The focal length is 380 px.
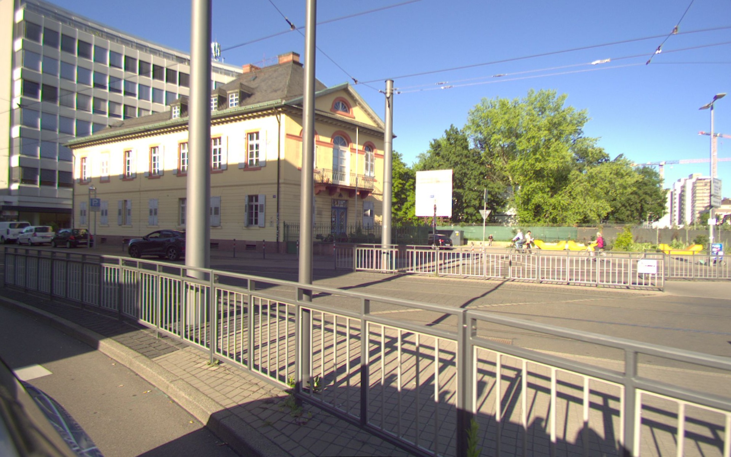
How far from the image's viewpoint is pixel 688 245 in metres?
38.0

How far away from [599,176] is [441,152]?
21812mm

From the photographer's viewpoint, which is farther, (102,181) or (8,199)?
(8,199)

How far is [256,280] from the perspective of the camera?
11523 mm

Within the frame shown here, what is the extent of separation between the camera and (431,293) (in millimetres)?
9346

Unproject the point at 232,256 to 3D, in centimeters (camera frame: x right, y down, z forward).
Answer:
(-783, 176, 2336)

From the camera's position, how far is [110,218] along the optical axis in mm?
32758

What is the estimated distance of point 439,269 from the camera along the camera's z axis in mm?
11692

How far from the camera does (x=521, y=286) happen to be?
34.2 ft

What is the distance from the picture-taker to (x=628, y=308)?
7649 mm

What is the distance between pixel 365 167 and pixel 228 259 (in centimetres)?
1233

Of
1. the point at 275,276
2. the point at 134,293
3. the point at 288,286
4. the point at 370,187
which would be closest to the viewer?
the point at 134,293

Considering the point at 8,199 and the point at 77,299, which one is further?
the point at 8,199

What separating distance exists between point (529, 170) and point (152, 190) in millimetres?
45335

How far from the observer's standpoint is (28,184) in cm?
4345

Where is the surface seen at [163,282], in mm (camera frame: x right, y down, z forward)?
(-5662, 1534, 10948)

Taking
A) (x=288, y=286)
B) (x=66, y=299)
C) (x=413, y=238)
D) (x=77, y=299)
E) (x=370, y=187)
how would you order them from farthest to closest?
(x=370, y=187) → (x=413, y=238) → (x=288, y=286) → (x=77, y=299) → (x=66, y=299)

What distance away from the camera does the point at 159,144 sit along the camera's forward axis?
97.5ft

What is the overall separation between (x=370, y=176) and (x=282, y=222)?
8454mm

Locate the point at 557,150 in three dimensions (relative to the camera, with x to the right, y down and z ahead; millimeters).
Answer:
(25059, -9439, 48145)

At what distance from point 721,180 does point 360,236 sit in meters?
20.4

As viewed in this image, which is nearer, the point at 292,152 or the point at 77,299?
the point at 77,299

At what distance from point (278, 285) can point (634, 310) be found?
806cm
